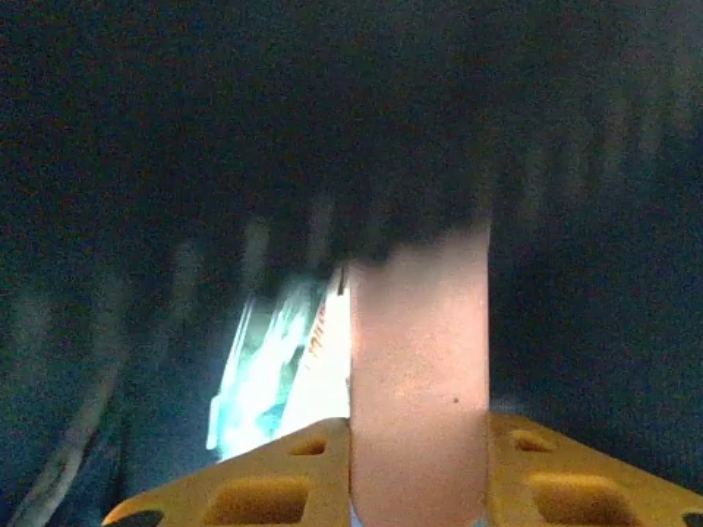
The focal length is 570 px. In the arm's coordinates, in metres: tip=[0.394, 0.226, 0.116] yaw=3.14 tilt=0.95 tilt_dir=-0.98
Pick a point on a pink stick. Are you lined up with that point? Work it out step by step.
Pink stick: at (419, 359)
Going straight down, the gripper lands at: (430, 457)
Error right in the picture: about 0.006 m
Error up in the picture: about 0.014 m
Picture right, in the arm's axes = (cos(yaw), sin(yaw)) = (cos(3.14), sin(3.14)) = (-1.000, 0.002)
Picture up, in the arm's axes = (-sin(yaw), cos(yaw)) = (-0.002, -1.000)
Move = error right * picture right + error up * picture up = 0.006 * (-1.000, 0.002) + 0.014 * (-0.002, -1.000) = (-0.006, -0.014) m
New position = tip + move = (0.394, 0.226) + (-0.006, -0.014) = (0.388, 0.212) m
Length of the move = sqrt((-0.006)^2 + (-0.014)^2) = 0.015 m
Lined up (within 0.02 m)? 0.015 < 0.02, so yes
